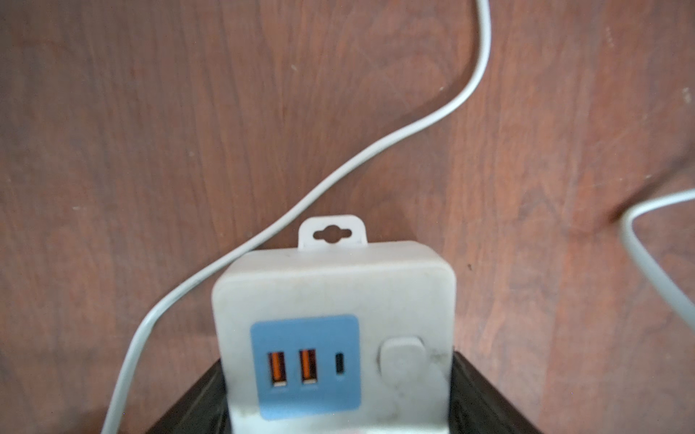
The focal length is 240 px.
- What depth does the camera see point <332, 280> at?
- 0.072 m.
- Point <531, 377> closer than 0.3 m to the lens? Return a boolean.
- True
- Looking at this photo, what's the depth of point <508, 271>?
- 0.106 m.
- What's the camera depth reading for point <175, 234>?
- 0.095 m.
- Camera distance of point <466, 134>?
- 0.093 m.
